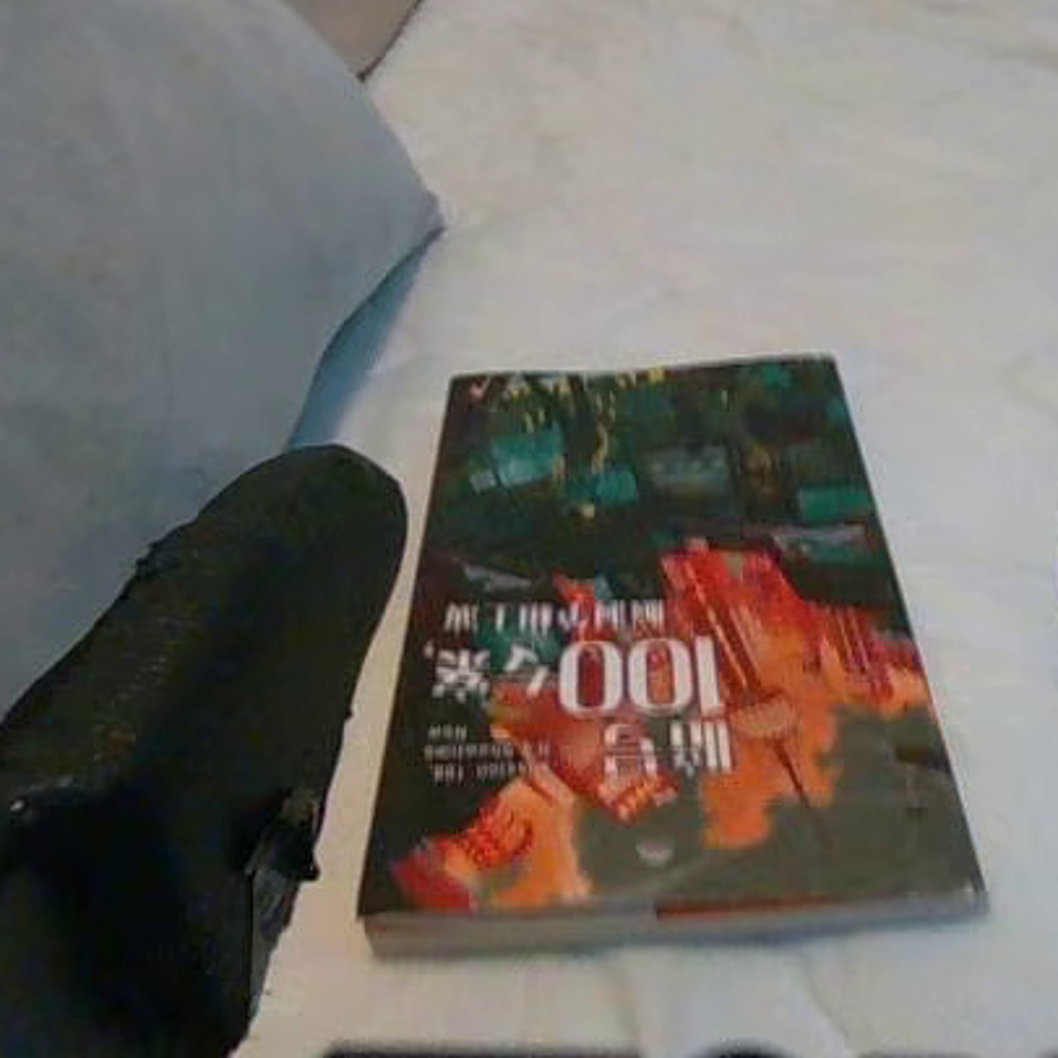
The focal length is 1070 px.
### Would swinging the camera right bring the grey pillow at (x=105, y=196) closer to the middle of the image?
no

### Which way should the wrist camera pan, right or left, to bring the grey pillow at (x=105, y=196) to the middle of the image?
left

